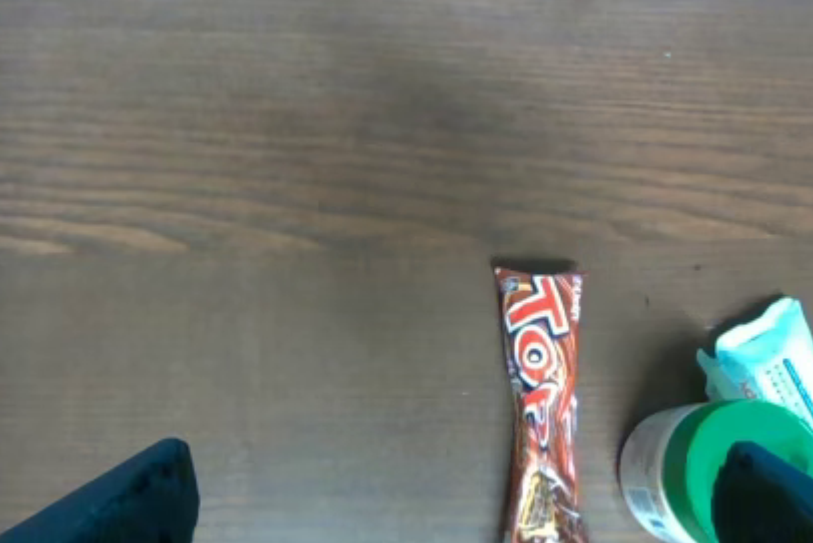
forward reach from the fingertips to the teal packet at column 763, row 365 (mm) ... 204
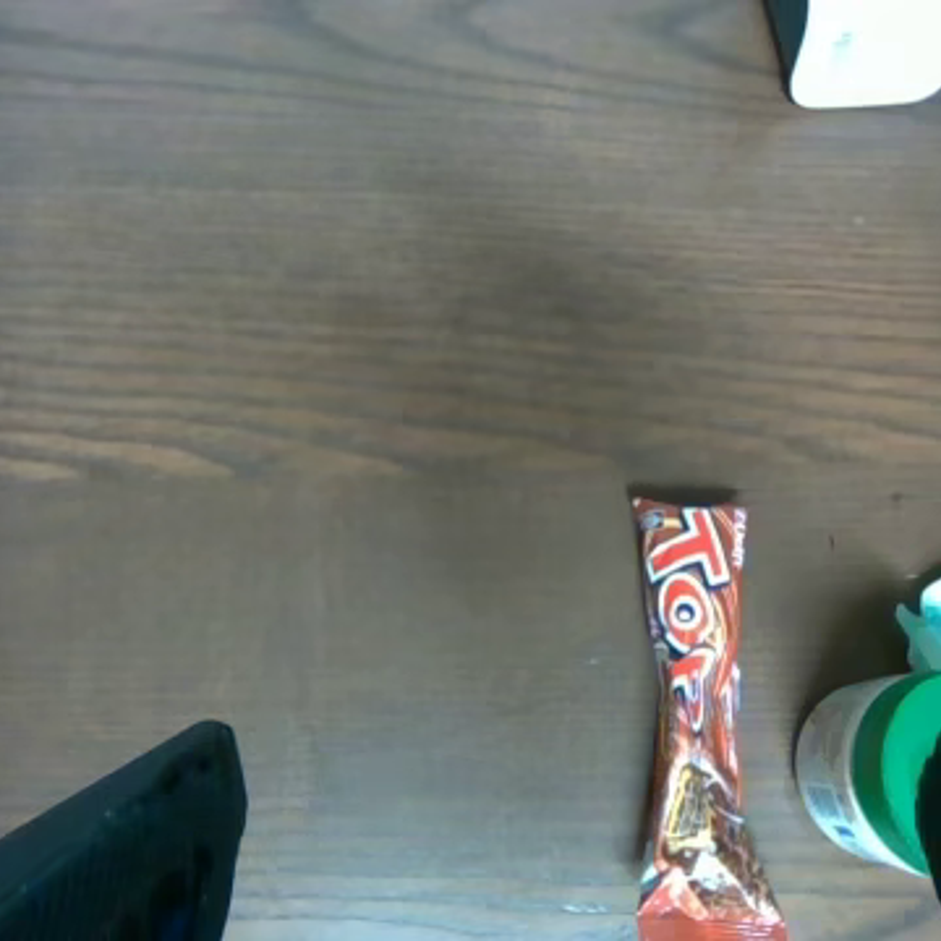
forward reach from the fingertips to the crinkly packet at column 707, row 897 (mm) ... 127
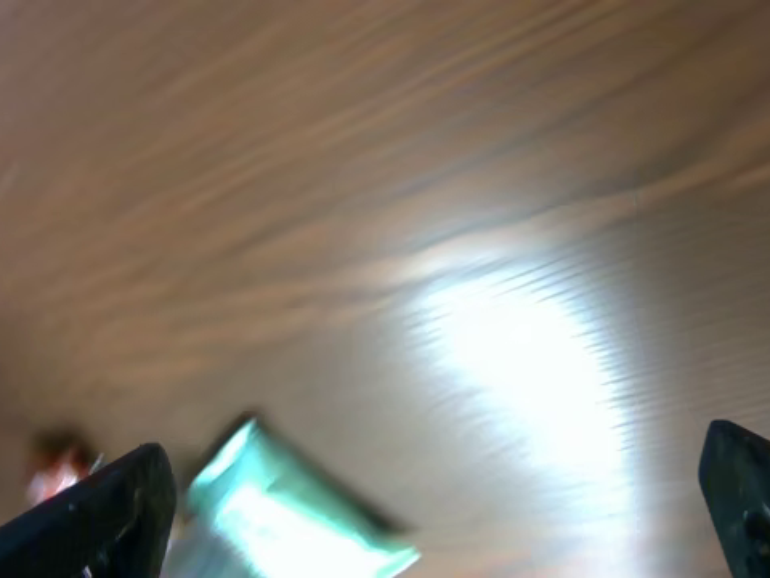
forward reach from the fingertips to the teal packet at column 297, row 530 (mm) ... 137
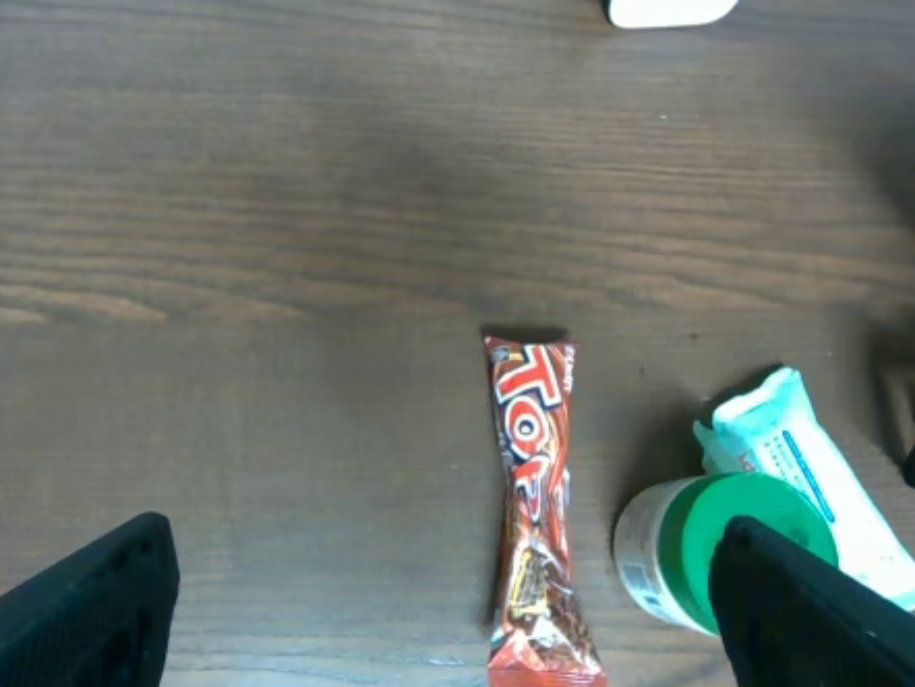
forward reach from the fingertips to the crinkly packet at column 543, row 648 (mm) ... 127
